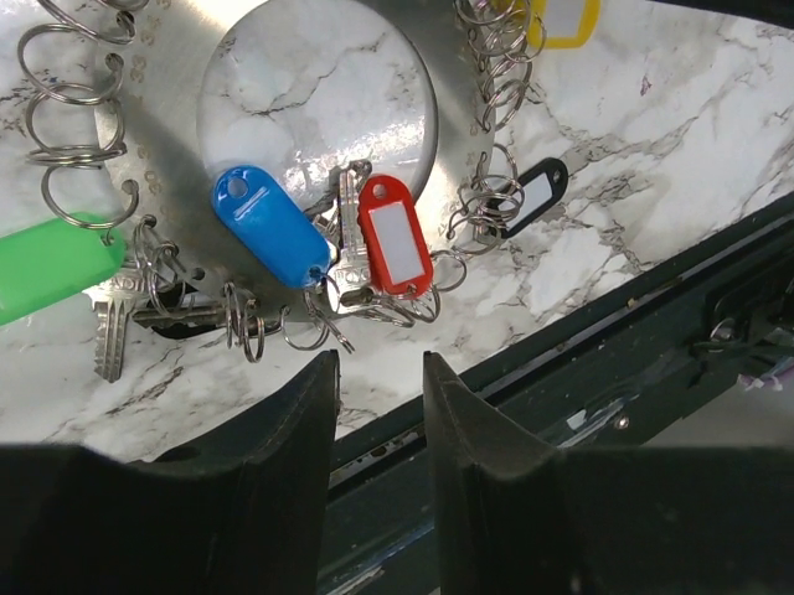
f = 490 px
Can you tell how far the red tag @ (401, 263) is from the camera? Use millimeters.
190 millimeters
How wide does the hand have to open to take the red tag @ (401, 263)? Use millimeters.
22 millimeters
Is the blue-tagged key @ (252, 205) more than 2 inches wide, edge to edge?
no
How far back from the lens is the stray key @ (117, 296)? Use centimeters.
16.2 centimeters
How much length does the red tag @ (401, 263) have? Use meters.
0.048 meters
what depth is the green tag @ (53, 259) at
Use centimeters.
14.2 centimeters
